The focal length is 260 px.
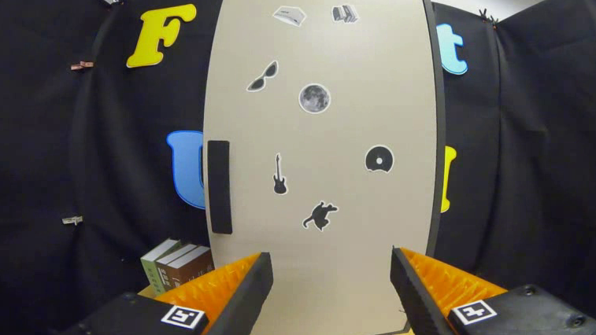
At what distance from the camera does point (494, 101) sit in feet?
3.034

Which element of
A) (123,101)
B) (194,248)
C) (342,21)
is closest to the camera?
(342,21)

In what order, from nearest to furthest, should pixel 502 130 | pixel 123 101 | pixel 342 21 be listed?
pixel 342 21
pixel 123 101
pixel 502 130

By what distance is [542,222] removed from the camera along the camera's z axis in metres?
0.691

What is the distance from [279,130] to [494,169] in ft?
3.810

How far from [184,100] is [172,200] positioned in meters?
0.388

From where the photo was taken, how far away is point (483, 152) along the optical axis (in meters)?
0.965

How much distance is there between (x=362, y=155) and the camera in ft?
1.076

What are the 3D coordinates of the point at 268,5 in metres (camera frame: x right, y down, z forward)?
(-0.053, -0.267, 0.305)

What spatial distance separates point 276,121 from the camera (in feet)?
1.056

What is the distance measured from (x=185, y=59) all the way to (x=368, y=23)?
0.693 m

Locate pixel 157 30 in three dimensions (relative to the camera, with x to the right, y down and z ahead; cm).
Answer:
(-56.1, -57.0, 73.9)

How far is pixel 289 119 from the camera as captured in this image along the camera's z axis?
32.2 centimetres

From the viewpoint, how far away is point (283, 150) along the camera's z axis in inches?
12.79

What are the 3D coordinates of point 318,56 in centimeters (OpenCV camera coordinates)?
(2.4, -17.0, 31.5)

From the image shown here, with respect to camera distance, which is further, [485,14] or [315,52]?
[485,14]

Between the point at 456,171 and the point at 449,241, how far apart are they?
41.1 cm

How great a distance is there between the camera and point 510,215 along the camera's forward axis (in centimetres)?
89.4

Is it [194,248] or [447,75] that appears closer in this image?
[194,248]

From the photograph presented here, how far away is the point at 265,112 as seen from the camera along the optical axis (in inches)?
12.62

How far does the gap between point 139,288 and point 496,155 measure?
1758 mm

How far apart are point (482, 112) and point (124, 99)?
1509 mm

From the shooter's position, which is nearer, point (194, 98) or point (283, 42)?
point (283, 42)
